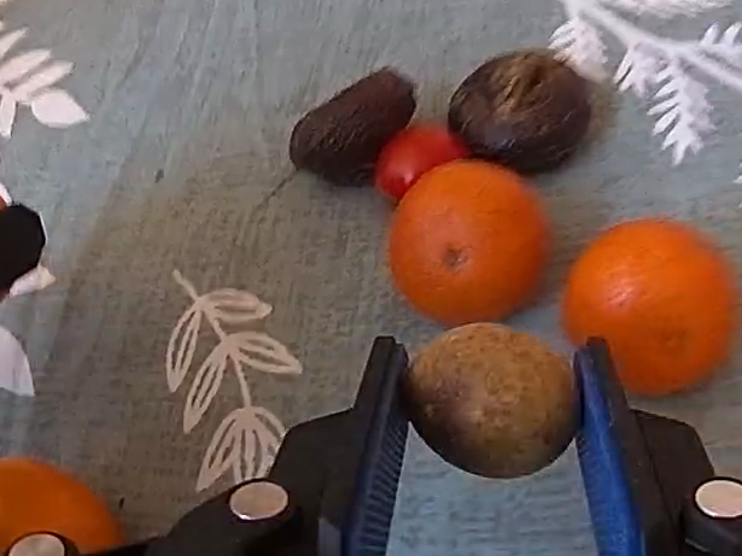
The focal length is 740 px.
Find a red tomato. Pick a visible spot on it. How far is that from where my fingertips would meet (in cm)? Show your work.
Where the fingertips would meet: pixel (489, 382), depth: about 12.9 cm
Red tomato: pixel (421, 145), depth: about 20.1 cm
Ahead = object depth - fingertip depth = 20.1 - 12.9 = 7.2 cm
Right of the fingertips: about -1.8 cm
Down from the fingertips: about -4.5 cm
Straight-line distance = sqrt(ahead^2 + right^2 + down^2) = sqrt(7.2^2 + (-1.8)^2 + (-4.5)^2) = 8.7 cm
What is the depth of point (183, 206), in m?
0.23
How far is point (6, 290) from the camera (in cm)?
15.2
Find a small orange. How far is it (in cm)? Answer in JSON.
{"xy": [649, 287], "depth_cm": 14.8}
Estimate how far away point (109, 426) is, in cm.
17.5
